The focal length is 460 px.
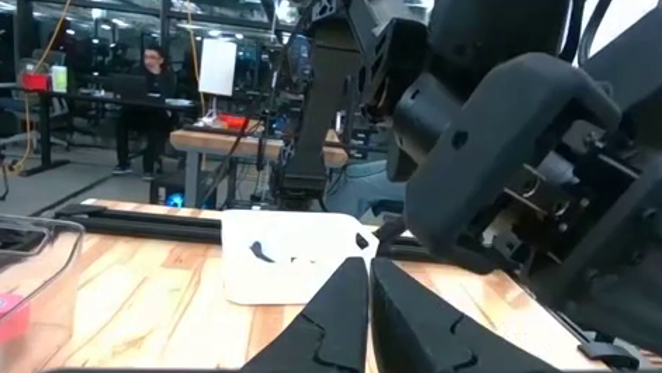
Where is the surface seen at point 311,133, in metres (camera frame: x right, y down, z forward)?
(-0.028, -0.075, 0.642)

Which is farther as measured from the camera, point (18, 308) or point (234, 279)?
point (234, 279)

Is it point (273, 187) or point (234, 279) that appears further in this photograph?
point (273, 187)

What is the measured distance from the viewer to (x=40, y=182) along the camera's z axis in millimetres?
3491

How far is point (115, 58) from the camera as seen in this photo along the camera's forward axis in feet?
13.802

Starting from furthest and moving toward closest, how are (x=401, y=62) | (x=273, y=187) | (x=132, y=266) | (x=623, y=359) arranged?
(x=273, y=187) → (x=132, y=266) → (x=623, y=359) → (x=401, y=62)

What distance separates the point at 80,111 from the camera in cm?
381.7

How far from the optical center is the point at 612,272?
5.76 inches

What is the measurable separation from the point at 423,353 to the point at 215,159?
2.075 meters

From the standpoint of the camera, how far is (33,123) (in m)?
3.554

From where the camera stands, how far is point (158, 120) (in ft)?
12.053

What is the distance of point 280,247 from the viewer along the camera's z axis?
66.8 centimetres

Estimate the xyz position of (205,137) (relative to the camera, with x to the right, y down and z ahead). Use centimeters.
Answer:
(-53.2, -20.8, 193.5)

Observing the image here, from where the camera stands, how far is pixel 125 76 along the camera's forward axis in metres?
3.608

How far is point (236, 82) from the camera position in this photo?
7.173ft

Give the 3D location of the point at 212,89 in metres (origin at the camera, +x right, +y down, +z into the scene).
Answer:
(-0.559, -0.458, 2.156)

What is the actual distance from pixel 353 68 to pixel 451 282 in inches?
14.06

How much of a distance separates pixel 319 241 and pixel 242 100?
1.705 m

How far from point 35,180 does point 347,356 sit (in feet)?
13.652

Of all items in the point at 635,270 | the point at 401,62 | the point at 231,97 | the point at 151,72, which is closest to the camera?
the point at 635,270

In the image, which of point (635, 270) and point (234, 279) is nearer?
point (635, 270)

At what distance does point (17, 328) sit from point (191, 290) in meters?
0.202

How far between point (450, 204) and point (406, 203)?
1.5cm
